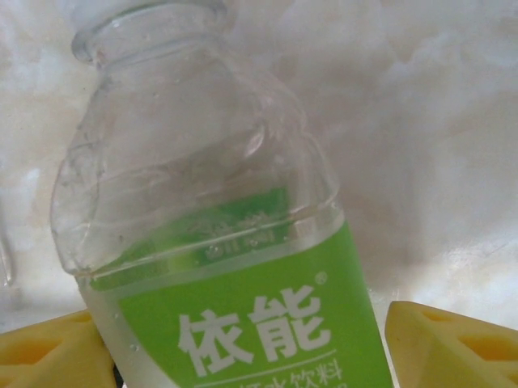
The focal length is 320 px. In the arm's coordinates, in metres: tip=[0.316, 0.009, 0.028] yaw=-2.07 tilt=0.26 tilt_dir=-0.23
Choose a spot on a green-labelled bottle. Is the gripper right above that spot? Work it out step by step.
Green-labelled bottle: at (235, 323)
Spot straight below the gripper: (264, 284)
Offset right in the image ≈ -0.003 m
Offset up in the image ≈ 0.021 m, after correcting for the viewing angle (in raw pixels, the point is below the landing spot)
Image right, in the arm's axes = (cos(yaw), sin(yaw)) = (cos(-2.07), sin(-2.07)) = (-0.479, -0.878)
Image up, in the arm's axes = (-sin(yaw), cos(yaw)) = (0.878, -0.479)
Move = offset right * image right + offset up * image up = -0.003 * (-0.479, -0.878) + 0.021 * (0.878, -0.479) = (0.020, -0.007) m
Target = tip + move = (0.316, 0.009) + (0.020, -0.007) = (0.336, 0.002) m
Distance to move = sqrt(0.020^2 + (-0.007)^2) = 0.021 m
Lined up (within 0.02 m)? 0.021 >= 0.02, so no
